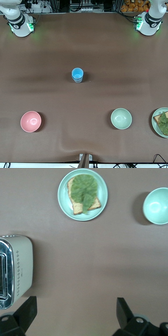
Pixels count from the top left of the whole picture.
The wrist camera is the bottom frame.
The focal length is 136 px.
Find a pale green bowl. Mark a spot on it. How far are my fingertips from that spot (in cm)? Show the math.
Where the fingertips would meet: at (76, 304), depth ≈ 16.4 cm
Pale green bowl: at (161, 205), depth ≈ 54.9 cm
Forward = object depth − fingertip depth = 54.9 − 16.4 = 38.5 cm
Right of the fingertips ≈ 32.1 cm
Down from the fingertips ≈ -25.6 cm
Straight-line distance = √(forward² + right² + down²) = √(38.5² + 32.1² + (-25.6)²) = 56.3 cm
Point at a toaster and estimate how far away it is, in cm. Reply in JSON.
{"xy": [2, 269], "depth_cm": 44.6}
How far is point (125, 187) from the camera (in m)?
0.554
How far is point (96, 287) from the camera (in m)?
0.631
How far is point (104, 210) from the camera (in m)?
0.572
